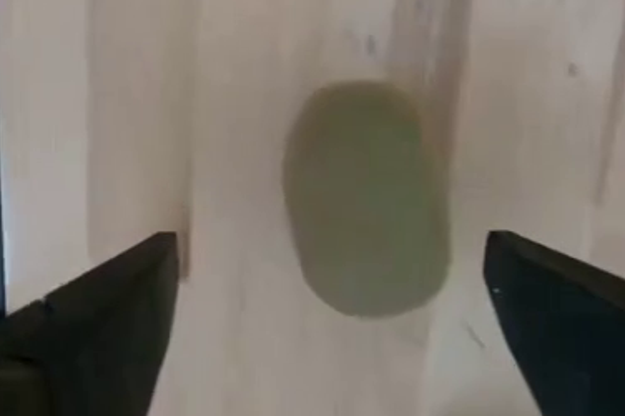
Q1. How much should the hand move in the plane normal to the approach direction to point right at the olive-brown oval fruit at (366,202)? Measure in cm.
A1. Aligning the claw with the olive-brown oval fruit at (366,202) in the tool frame takes 2.1 centimetres to the right and 2.5 centimetres down.

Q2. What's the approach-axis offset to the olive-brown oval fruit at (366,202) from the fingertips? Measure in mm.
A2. Along where the gripper points, the separation between its tips and the olive-brown oval fruit at (366,202) is 78 millimetres.

